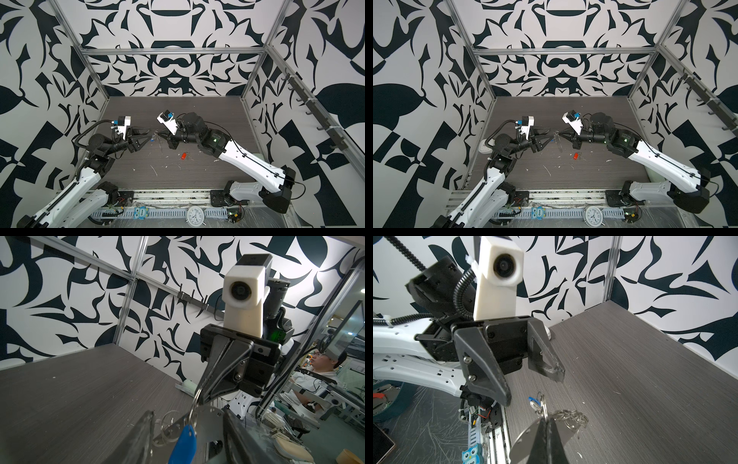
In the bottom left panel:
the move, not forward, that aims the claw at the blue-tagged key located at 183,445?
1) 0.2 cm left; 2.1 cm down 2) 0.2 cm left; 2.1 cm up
1
